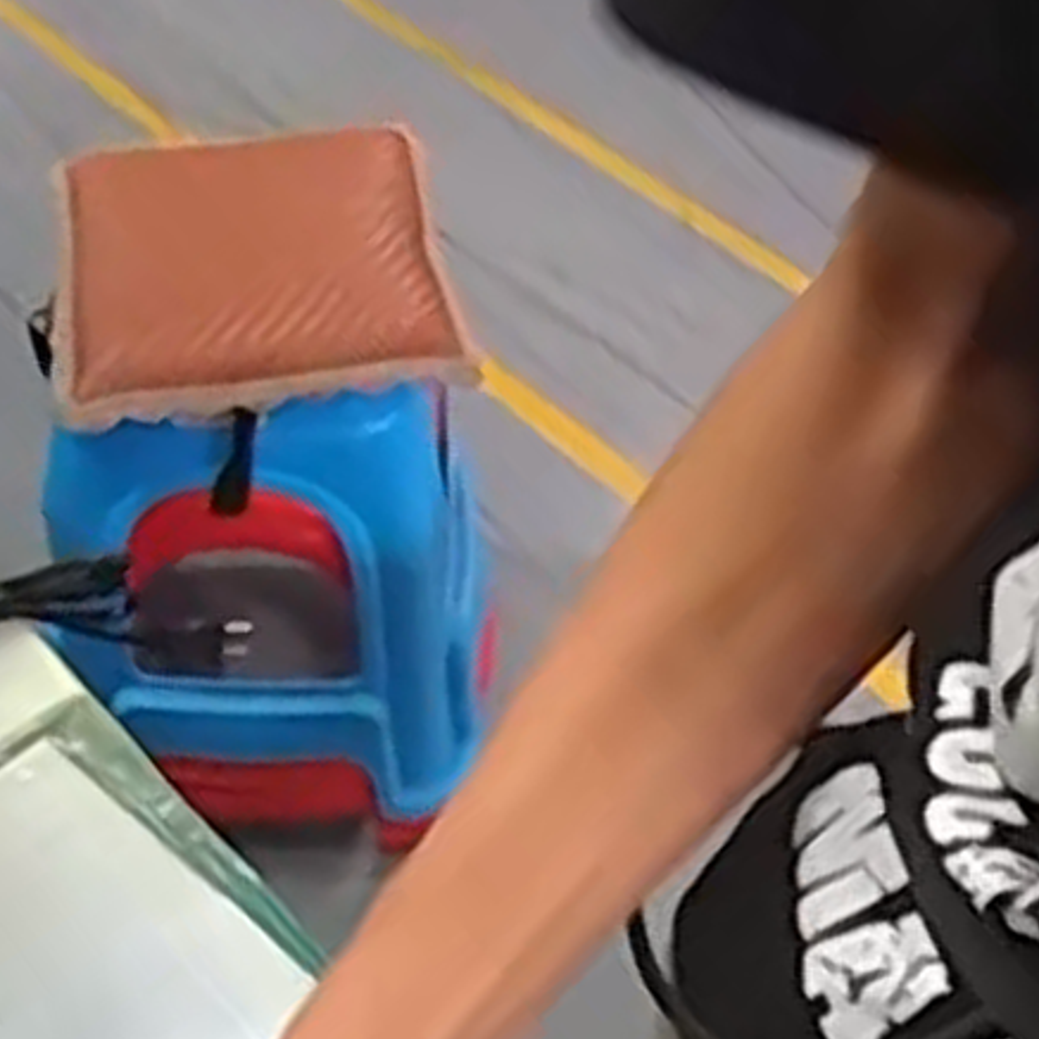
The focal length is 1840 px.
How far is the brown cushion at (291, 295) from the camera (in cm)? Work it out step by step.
Edges: (50, 344), (459, 303)
True size: about 30.6 cm
Apparent size = sqrt((459 - 50)^2 + (344 - 303)^2) = 411 px
Depth = focal length * true size / apparent size = 1840 * 30.6 / 411 = 137.0 cm
